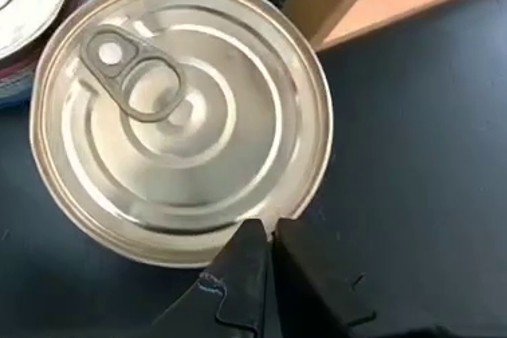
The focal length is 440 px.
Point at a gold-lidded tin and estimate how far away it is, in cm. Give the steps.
Position in the image: (181, 118)
Endpoints: (41, 175), (317, 60)
Apparent size = √((317 - 41)² + (175 - 60)²) = 299 px
Physical size ≈ 8.1 cm
Distance from the camera = focal length × physical size / apparent size = 440 × 8.1 / 299 = 11.9 cm
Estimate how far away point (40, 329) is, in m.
0.146
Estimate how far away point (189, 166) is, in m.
0.120
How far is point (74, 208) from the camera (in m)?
0.109
